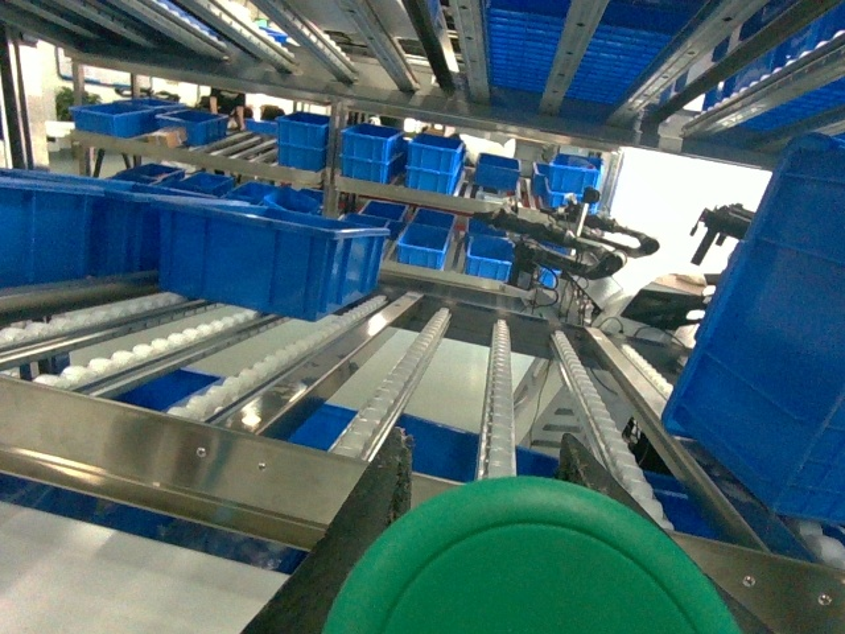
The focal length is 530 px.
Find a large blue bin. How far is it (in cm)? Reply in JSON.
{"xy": [266, 258], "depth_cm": 90.0}
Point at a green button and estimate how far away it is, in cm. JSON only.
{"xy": [528, 562], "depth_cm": 6.1}
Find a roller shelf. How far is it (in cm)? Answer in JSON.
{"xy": [398, 383], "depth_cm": 71.1}
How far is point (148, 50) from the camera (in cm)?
119.3
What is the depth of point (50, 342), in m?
0.67
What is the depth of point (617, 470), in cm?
55.9
